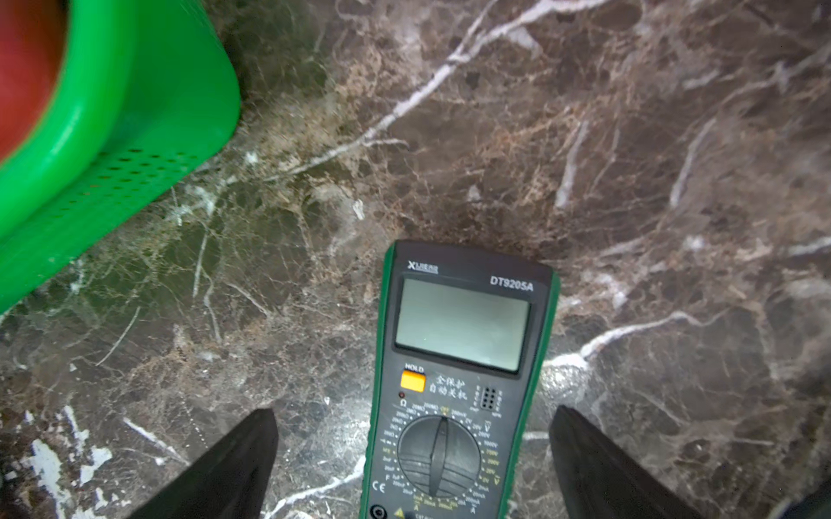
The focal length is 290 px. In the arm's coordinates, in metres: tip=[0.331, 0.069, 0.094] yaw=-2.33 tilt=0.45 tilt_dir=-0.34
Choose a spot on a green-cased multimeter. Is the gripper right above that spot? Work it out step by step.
Green-cased multimeter: at (459, 355)
Spot straight below the gripper: (434, 360)
Error right in the picture ≈ 0.012 m
Error up in the picture ≈ 0.003 m
Picture right, in the arm's axes = (cos(yaw), sin(yaw)) = (cos(-2.33), sin(-2.33)) = (-0.688, -0.725)
Picture up, in the arm's axes = (-sin(yaw), cos(yaw)) = (0.725, -0.688)
Move = error right × picture right + error up × picture up = 0.012 × (-0.688, -0.725) + 0.003 × (0.725, -0.688) = (-0.006, -0.011) m
Target = tip + move = (0.331, 0.069) + (-0.006, -0.011) = (0.325, 0.058) m
Distance to move = √((-0.006)² + (-0.011)²) = 0.013 m
Lined up (within 0.02 m)? 0.013 < 0.02, so yes
